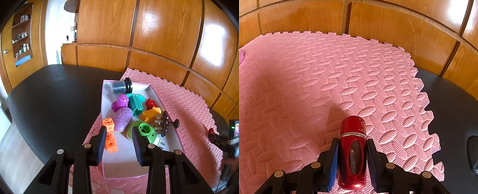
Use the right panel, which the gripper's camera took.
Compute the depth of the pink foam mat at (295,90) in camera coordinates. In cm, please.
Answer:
16.7 cm.
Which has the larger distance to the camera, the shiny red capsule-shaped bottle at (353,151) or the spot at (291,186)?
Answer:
The shiny red capsule-shaped bottle at (353,151).
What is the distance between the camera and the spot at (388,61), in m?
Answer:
0.272 m.
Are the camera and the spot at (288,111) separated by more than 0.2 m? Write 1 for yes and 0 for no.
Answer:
0
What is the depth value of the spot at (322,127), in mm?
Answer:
134 mm.
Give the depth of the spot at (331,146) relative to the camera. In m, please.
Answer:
0.096 m.
